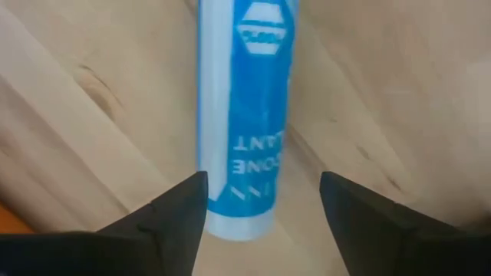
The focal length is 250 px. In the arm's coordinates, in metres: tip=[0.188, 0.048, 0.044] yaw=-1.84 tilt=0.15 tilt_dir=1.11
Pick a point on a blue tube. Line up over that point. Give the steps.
Blue tube: at (247, 115)
Spot straight below the gripper: (269, 163)
Error right in the image ≈ -0.011 m
Error up in the image ≈ 0.026 m
Image right, in the arm's axes = (cos(yaw), sin(yaw)) = (cos(-1.84), sin(-1.84)) = (-0.266, -0.964)
Image up, in the arm's axes = (-sin(yaw), cos(yaw)) = (0.964, -0.266)
Move = error right × image right + error up × image up = -0.011 × (-0.266, -0.964) + 0.026 × (0.964, -0.266) = (0.028, 0.004) m
Target = tip + move = (0.188, 0.048) + (0.028, 0.004) = (0.216, 0.052) m
Distance to move = √(0.028² + 0.004²) = 0.028 m
Lined up before the move (within 0.02 m)? 0.028 ≥ 0.02, so no
